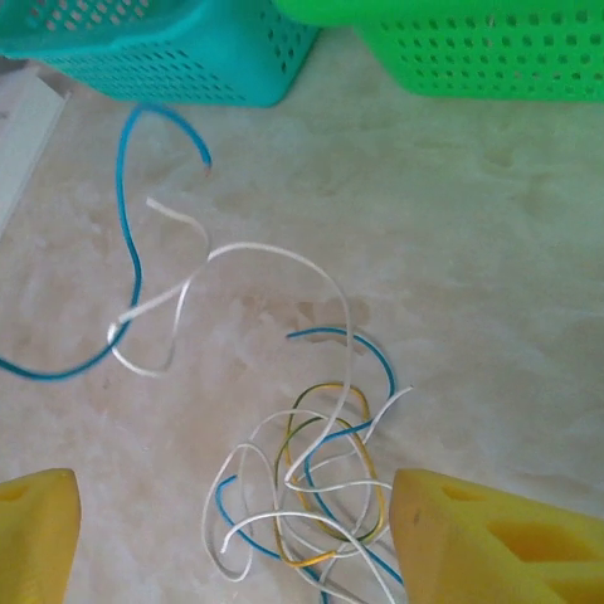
Q1. Along the gripper's pointing direction, would the green basket @ [519, 49] lie beyond a 200 millimeters advance?
A1. no

Q2. How far is the teal basket @ [105, 37] in front of your fingers, counting only the direction they point, in millimeters?
A2. 231 millimeters

Q3. How big is the sideways gap from the hand to the teal basket @ [105, 37], and which way, in millimeters?
A3. 68 millimeters to the left

Q4. Is the green basket @ [519, 49] positioned to the left or right of the gripper in this frame?
A4. right

